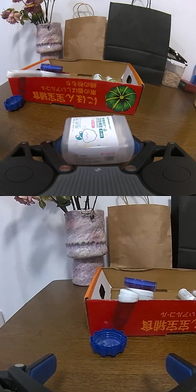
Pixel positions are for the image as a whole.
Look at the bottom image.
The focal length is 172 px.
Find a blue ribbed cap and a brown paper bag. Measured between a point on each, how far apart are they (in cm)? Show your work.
Blue ribbed cap: at (108, 342), depth: about 25.4 cm
Brown paper bag: at (140, 235), depth: about 49.1 cm
Gap across the image: about 30.0 cm
Depth gap = 49.1 - 25.4 = 23.7 cm
Distance = sqrt(gap across the image^2 + depth gap^2) = sqrt(30.0^2 + 23.7^2) = 38.2 cm
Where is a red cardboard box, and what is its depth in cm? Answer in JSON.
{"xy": [170, 317], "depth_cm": 26.5}
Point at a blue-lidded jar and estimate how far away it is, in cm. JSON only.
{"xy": [140, 284], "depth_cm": 30.8}
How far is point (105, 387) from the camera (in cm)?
19.6
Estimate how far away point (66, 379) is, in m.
0.207
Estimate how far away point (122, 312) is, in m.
0.263
